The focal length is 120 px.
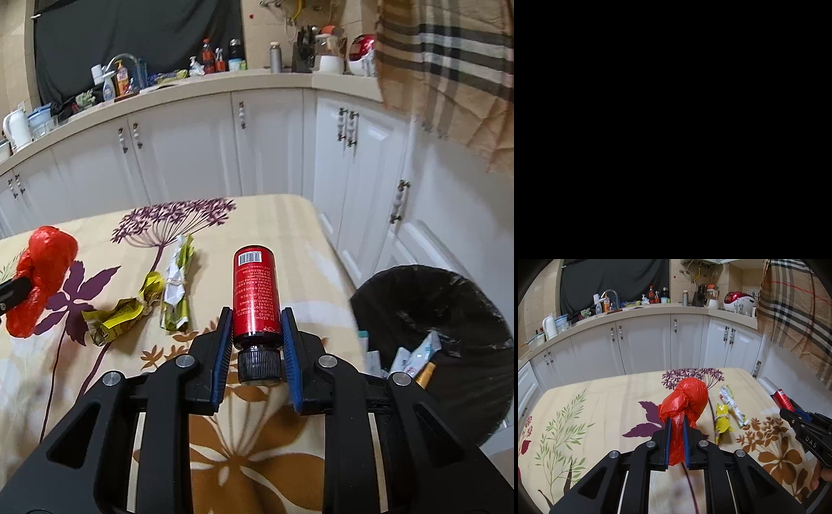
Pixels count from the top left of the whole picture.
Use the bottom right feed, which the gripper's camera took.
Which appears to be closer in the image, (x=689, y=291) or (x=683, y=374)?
(x=683, y=374)

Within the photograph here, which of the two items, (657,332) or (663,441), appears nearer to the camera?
(663,441)

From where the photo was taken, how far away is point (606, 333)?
0.737 meters

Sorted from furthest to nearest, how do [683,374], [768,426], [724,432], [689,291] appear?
[689,291] → [683,374] → [768,426] → [724,432]

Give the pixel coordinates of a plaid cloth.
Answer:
[797,306]

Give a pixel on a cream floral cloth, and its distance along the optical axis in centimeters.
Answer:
[596,408], 21.6 centimeters

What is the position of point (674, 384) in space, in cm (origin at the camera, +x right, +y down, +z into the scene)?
(-0.5, -1.4, 27.8)

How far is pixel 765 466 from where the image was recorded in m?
0.123

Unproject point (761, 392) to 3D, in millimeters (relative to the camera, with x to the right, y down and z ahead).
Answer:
(219, 6, 254)

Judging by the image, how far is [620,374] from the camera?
998 millimetres

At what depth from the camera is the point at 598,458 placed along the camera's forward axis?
0.136 metres

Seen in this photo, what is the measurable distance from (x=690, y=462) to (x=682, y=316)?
101.1cm

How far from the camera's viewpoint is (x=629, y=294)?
3.227 feet

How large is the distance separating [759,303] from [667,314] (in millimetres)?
677

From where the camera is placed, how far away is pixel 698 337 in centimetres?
100.1

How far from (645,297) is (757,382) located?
1467 mm

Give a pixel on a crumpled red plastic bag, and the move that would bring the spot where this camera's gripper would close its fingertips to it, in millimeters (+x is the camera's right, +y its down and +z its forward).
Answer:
(687, 400), offset (11, -25, -10)

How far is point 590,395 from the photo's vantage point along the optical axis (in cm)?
24.7

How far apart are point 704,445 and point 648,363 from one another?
1.032 meters

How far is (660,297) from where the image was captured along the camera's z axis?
3.733 feet
